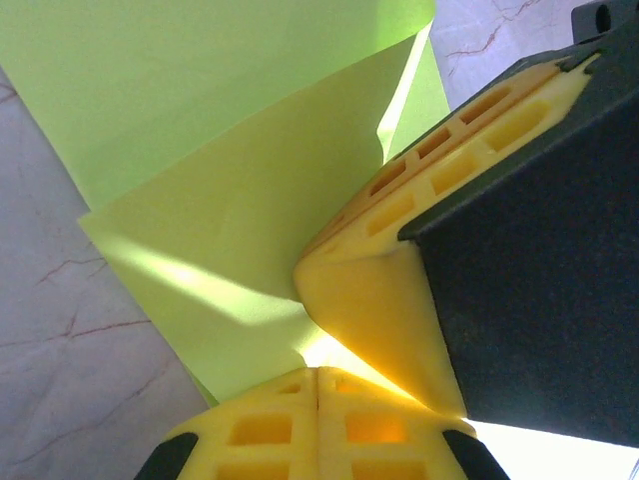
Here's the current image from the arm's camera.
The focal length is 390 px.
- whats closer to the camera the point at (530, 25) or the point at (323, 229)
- The point at (323, 229)
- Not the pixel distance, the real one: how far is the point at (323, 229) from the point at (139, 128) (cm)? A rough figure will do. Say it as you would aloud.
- Four centimetres
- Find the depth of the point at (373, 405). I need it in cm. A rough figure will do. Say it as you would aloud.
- Seven centimetres
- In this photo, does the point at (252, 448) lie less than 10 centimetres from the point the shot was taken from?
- Yep
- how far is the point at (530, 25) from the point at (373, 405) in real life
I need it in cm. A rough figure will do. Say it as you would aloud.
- Fourteen centimetres
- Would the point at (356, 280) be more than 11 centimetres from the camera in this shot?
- Nope
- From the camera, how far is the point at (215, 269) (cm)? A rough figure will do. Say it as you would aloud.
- Eight centimetres
